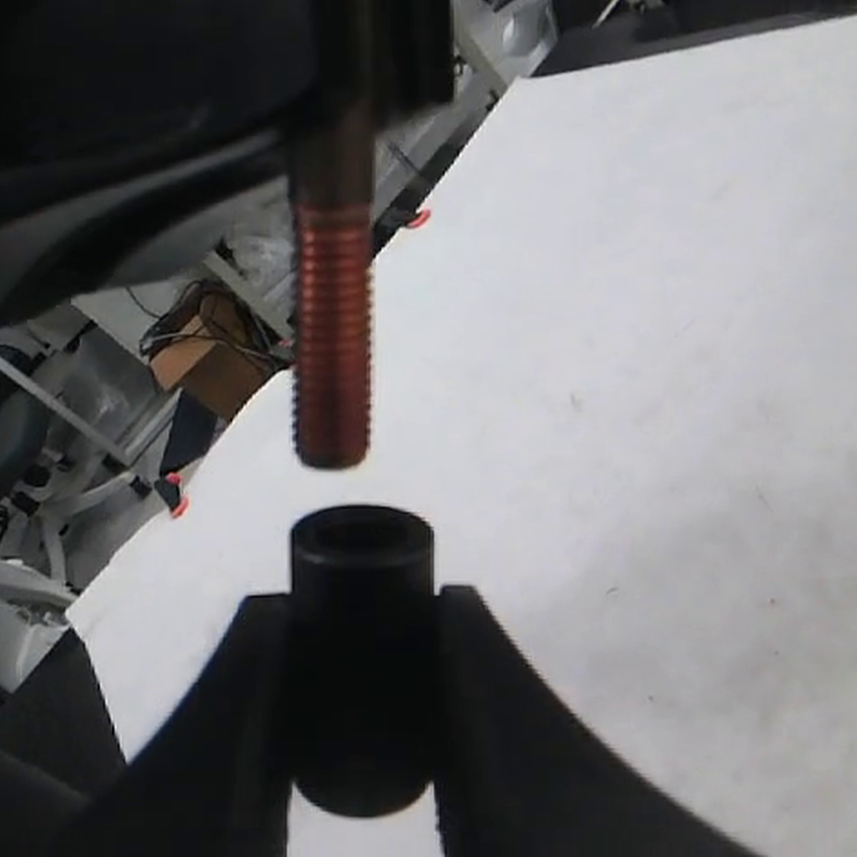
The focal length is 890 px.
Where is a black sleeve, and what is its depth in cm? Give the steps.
Pixel: (362, 585)
Endpoints: (360, 505), (360, 816)
Apparent size = 816 − 505 = 311 px
Real size ≈ 3.6 cm
Distance = focal length × real size / apparent size = 890 × 3.6 / 311 = 10.3 cm
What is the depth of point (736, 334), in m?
0.43
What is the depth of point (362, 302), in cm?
10.2
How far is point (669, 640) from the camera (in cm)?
34.5
